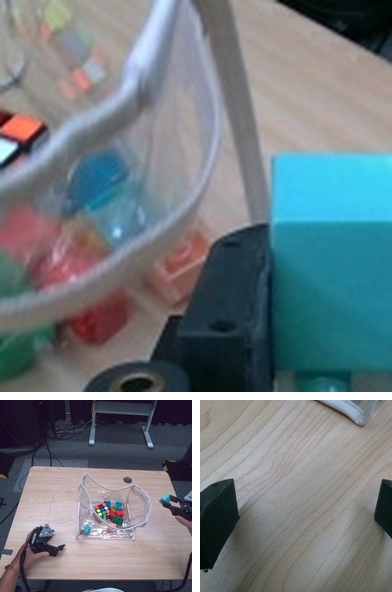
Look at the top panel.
Q1. Determine whether the point at (307, 196) is located at a distance greater than 20 centimetres from the camera. Return a boolean.
A1. false

Q2. The point at (98, 316) vs the teal brick @ (375, 278): is the first one farther from the camera? Return a boolean.
A2. true

Q3. From the camera, how far is the point at (231, 340) (cm)?
A3. 6.9 centimetres

